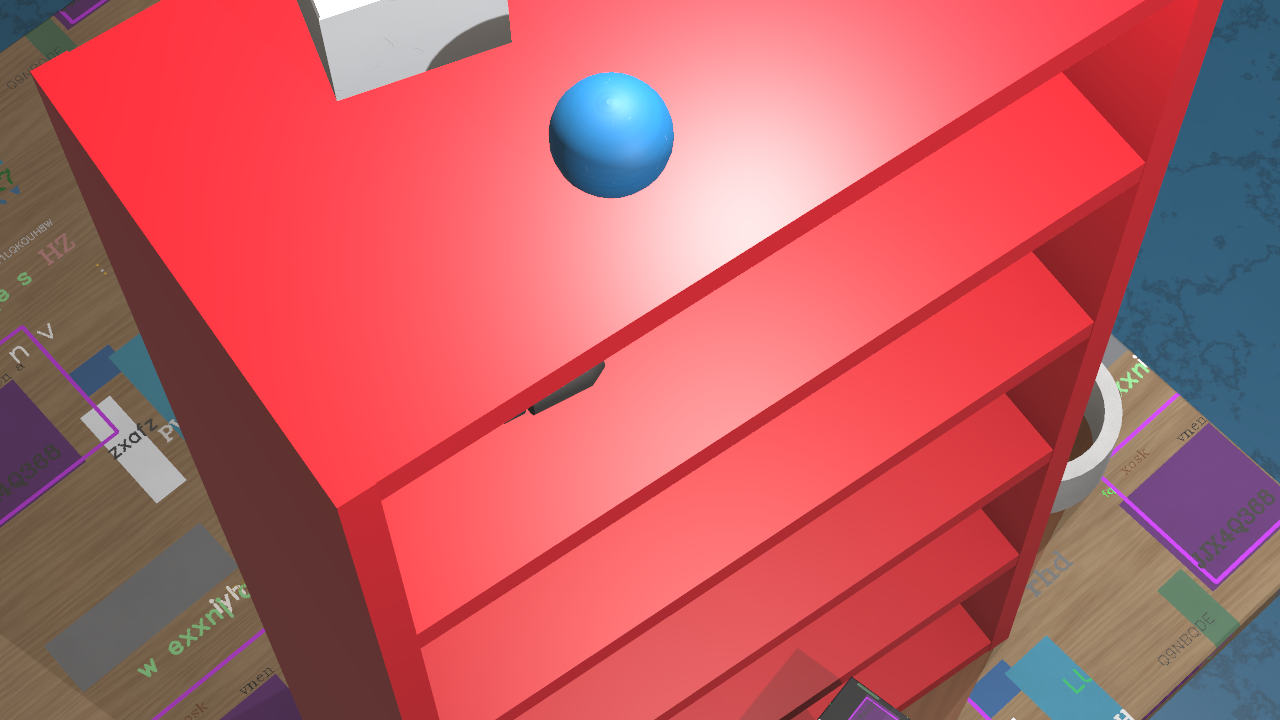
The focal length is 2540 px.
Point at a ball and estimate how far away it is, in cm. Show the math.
Location: (611, 135)
Endpoints: (566, 91), (655, 179)
Span in the image = sqrt((655 - 566)**2 + (179 - 91)**2) = 125 px
Actual span ~ 3.9 cm
Depth = focal length * actual span / span in the image = 2540 * 3.9 / 125 = 79.2 cm
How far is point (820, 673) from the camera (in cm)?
131.0
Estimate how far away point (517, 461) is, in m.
0.925
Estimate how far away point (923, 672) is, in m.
1.451
